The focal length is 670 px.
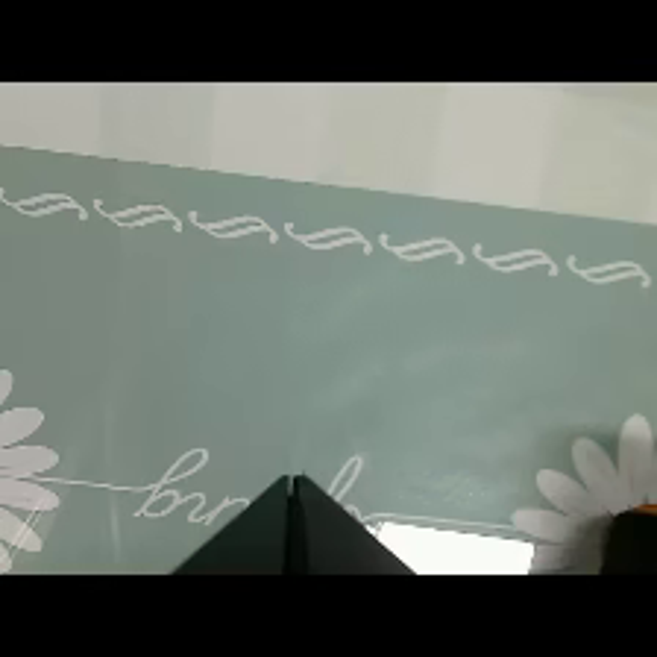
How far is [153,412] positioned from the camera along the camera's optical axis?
285 mm

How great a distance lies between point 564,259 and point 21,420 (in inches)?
9.14

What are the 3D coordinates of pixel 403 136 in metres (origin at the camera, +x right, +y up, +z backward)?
(0.044, 0.085, -0.249)

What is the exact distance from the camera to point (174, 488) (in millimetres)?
296

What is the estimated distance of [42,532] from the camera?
1.002ft

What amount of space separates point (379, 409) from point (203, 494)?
86mm

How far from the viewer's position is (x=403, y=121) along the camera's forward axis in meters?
0.247

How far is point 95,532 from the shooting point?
30.5 cm

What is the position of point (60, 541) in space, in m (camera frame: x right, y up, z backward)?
(-0.102, -0.080, -0.306)

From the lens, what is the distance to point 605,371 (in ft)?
0.906

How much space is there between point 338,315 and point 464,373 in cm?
5.8

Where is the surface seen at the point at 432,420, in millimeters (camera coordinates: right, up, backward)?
(62, -24, -284)

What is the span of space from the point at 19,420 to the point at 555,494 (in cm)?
23.3

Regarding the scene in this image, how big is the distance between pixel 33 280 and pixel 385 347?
0.469ft

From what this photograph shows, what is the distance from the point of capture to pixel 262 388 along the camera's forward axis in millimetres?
281

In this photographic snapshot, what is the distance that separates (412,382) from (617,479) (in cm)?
9.9

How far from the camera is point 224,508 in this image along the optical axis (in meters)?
0.299

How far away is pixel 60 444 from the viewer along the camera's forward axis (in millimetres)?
291
